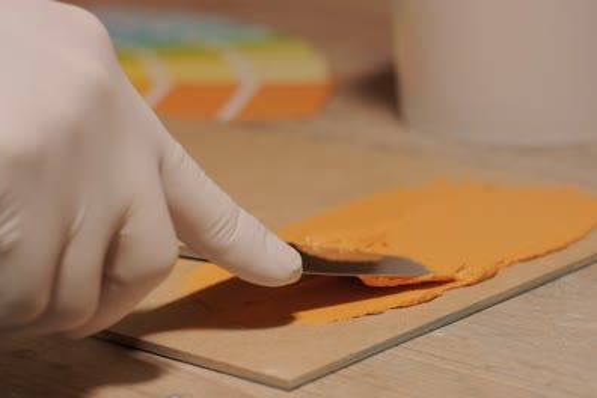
camera-to-knife blade distance (centimeters): 77.4
